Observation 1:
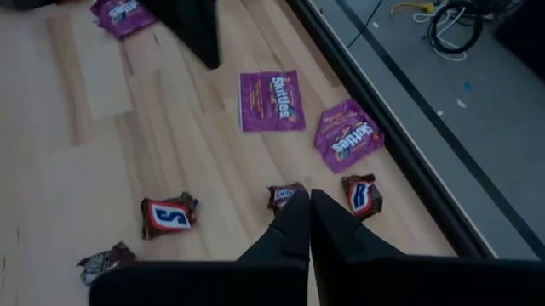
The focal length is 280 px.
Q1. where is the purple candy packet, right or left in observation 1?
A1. left

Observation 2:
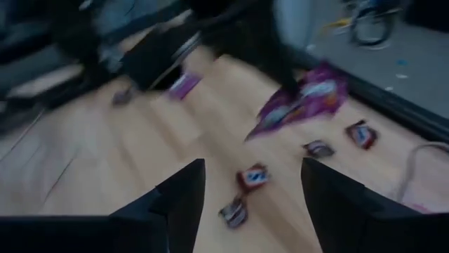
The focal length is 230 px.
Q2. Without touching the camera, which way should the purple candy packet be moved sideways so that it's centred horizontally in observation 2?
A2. left

